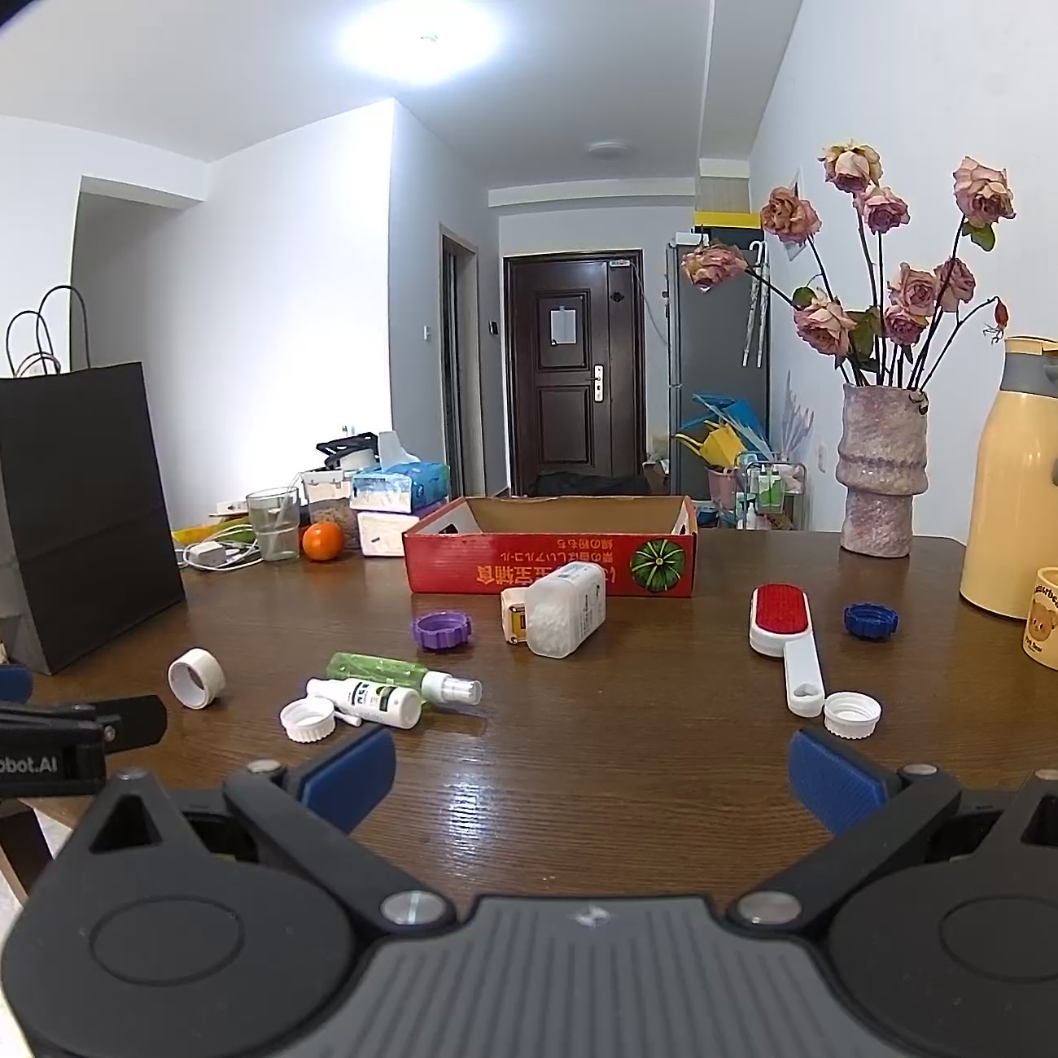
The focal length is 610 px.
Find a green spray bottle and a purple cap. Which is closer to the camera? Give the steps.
Green spray bottle: pixel (398, 672), depth ≈ 44.1 cm
Purple cap: pixel (443, 631), depth ≈ 53.0 cm
Compare the depths: 44.1 < 53.0
Closer: green spray bottle
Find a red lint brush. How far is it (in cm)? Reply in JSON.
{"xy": [789, 636], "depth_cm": 49.6}
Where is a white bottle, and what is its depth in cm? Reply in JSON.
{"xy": [369, 701], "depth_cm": 40.7}
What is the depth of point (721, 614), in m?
0.61
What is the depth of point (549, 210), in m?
4.41
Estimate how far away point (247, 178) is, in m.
2.57
